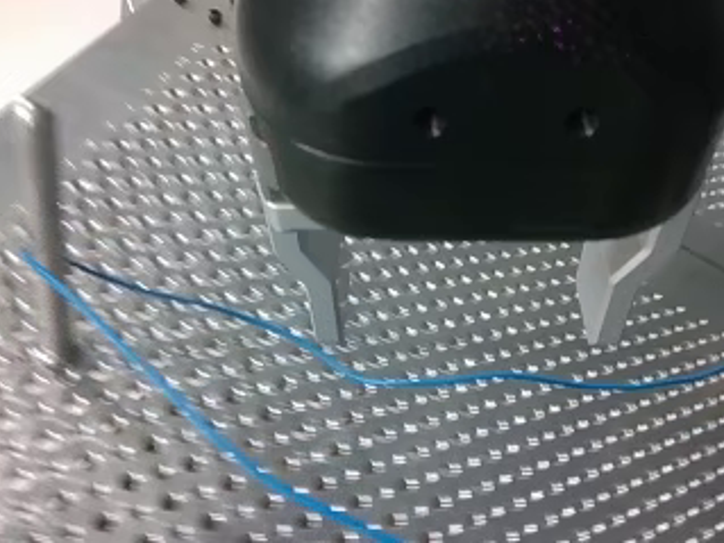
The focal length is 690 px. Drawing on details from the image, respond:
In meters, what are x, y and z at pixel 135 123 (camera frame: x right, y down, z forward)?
(-0.139, -0.090, 0.441)

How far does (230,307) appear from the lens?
0.39 m

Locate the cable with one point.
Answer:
[473,380]

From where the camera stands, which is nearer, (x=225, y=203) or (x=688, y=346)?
(x=225, y=203)

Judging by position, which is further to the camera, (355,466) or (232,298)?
(232,298)

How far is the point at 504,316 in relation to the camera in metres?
0.44

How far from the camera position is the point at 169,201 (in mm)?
417

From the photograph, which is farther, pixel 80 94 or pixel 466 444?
pixel 80 94

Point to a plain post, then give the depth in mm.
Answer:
[48,226], 264 mm

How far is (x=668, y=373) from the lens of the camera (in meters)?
0.46

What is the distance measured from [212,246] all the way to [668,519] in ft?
1.03

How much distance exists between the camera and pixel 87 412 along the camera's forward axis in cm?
33.3

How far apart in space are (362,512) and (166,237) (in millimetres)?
186

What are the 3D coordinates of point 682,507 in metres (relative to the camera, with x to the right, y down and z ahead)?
(0.194, 0.143, 0.402)

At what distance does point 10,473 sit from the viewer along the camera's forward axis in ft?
1.01

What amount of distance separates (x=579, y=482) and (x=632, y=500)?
0.116ft

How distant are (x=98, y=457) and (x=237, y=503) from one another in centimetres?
6.6

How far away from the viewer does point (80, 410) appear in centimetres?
33.4

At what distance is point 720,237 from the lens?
1.871 ft
